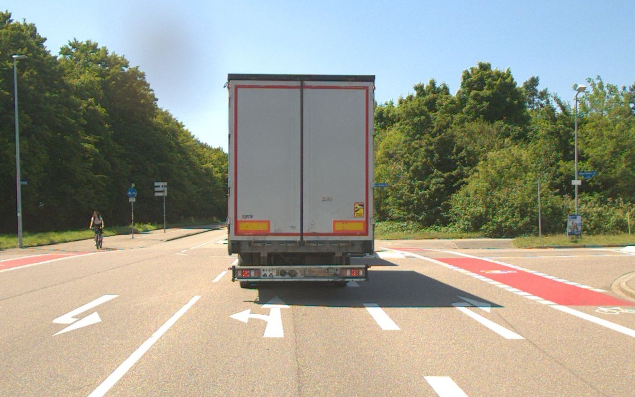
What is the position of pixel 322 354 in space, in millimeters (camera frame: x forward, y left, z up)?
(8567, -53, -1635)

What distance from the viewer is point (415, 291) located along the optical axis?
15370 mm

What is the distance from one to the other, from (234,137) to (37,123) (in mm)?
48993

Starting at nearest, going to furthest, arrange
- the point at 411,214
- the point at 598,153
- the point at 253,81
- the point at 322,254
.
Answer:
the point at 253,81 → the point at 322,254 → the point at 598,153 → the point at 411,214

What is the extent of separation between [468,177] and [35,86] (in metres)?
32.4

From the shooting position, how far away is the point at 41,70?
198 ft

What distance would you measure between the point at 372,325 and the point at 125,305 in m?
4.45

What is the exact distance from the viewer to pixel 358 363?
8.11m

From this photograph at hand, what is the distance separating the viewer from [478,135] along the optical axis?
54132 millimetres

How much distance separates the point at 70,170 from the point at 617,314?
181ft

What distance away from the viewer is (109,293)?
14.8 metres

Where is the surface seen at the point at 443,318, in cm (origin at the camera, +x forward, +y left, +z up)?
(1173, -189, -171)

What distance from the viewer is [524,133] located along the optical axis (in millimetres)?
57330

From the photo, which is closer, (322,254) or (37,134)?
(322,254)

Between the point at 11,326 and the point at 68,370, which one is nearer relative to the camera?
the point at 68,370

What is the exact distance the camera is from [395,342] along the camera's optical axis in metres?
9.42

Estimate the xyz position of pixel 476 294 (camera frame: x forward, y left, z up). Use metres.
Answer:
(14.76, -2.99, -1.73)

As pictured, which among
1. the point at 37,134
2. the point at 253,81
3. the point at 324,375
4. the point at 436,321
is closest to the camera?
the point at 324,375

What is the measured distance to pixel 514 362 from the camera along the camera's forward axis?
8.17m

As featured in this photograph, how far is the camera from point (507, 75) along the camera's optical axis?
60.6 m

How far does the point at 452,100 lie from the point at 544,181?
16.6 metres

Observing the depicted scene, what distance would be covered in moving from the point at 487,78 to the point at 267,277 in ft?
161

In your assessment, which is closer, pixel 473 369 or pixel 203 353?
pixel 473 369
